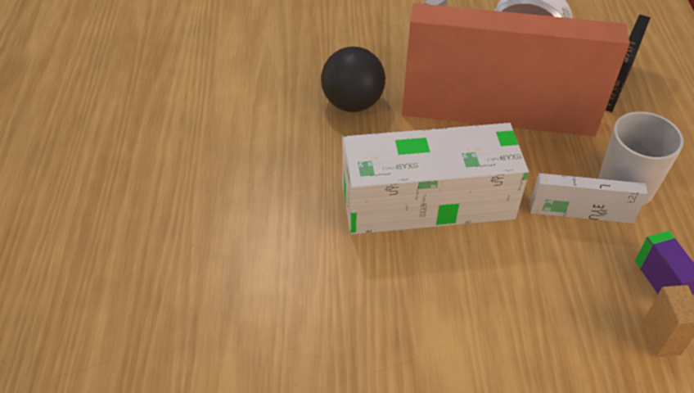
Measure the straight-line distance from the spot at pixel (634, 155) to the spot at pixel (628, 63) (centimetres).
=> 13.0 centimeters
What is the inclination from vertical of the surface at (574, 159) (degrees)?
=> 90°
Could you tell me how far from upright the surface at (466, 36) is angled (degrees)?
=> 0°
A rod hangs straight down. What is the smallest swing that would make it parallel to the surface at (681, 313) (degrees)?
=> 89°
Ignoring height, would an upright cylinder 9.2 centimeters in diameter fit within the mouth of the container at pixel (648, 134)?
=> no
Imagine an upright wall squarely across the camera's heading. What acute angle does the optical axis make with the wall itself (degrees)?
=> 41°
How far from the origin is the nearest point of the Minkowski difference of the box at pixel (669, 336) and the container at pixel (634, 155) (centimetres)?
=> 12.0 centimeters
